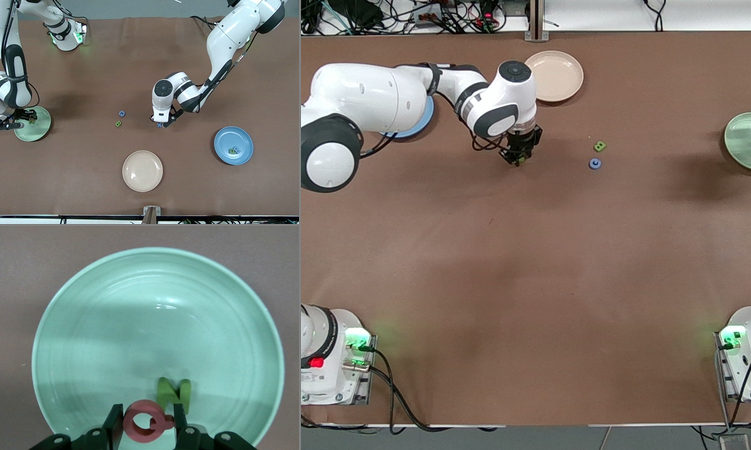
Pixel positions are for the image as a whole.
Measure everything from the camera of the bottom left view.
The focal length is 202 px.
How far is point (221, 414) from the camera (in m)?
0.182
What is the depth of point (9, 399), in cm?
19.7
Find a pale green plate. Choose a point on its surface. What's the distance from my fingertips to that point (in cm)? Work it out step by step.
Where the fingertips would meet: pixel (148, 414), depth ≈ 16.4 cm
Pale green plate: pixel (149, 308), depth ≈ 16.9 cm
Ahead = object depth - fingertip depth = 16.9 - 16.4 = 0.5 cm
Right of the fingertips ≈ 0.1 cm
Down from the fingertips ≈ -8.7 cm
Straight-line distance = √(ahead² + right² + down²) = √(0.5² + 0.1² + (-8.7)²) = 8.7 cm
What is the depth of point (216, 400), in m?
0.181
